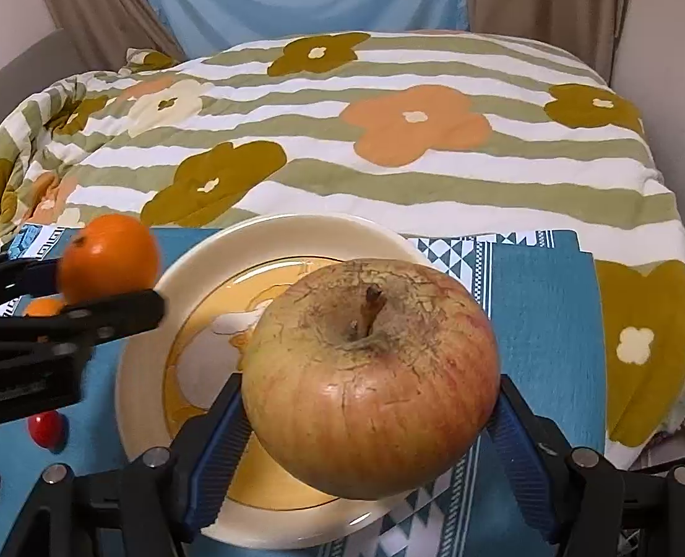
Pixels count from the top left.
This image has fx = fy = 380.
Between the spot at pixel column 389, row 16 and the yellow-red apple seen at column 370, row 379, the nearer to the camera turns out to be the yellow-red apple seen at column 370, row 379.
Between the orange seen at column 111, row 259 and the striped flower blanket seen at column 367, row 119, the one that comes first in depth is the orange.
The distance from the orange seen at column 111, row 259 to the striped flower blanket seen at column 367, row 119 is 634 millimetres.
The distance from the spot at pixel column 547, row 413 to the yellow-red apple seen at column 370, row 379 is 145 millimetres.
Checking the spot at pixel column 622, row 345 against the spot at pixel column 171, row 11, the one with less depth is the spot at pixel column 622, row 345.
